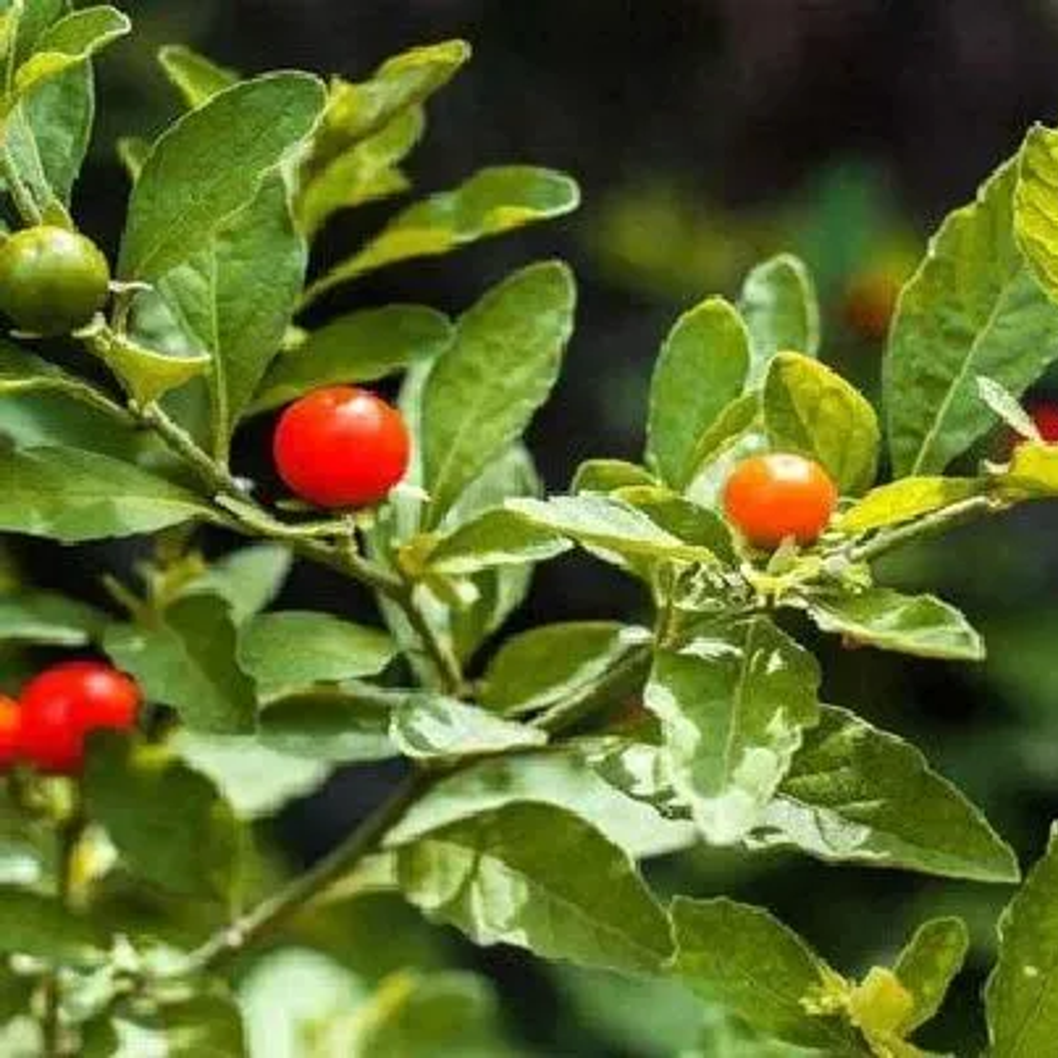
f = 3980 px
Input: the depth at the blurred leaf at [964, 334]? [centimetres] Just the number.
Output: 40.5
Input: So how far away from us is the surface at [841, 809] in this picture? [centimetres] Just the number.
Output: 37.9
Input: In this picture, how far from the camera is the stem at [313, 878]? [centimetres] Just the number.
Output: 44.3
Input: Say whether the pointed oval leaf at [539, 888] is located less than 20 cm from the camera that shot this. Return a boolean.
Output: False
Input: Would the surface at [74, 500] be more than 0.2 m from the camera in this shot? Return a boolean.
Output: True
